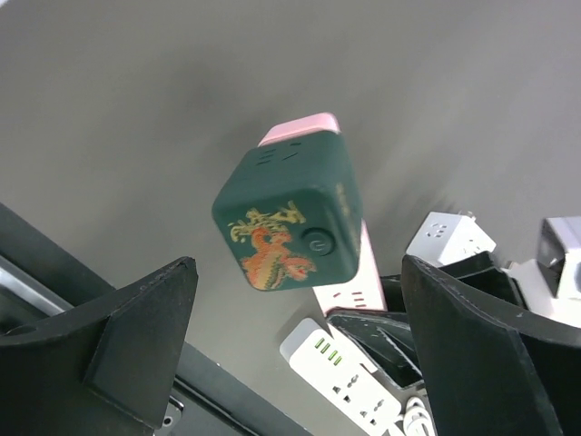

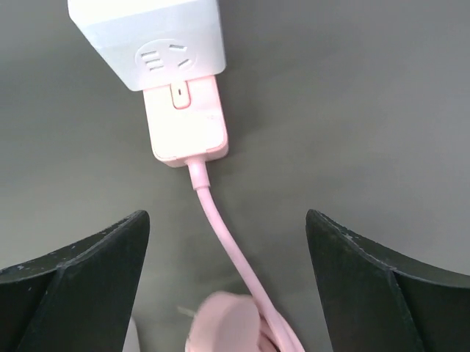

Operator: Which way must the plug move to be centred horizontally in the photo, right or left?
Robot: right
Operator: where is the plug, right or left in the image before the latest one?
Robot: right
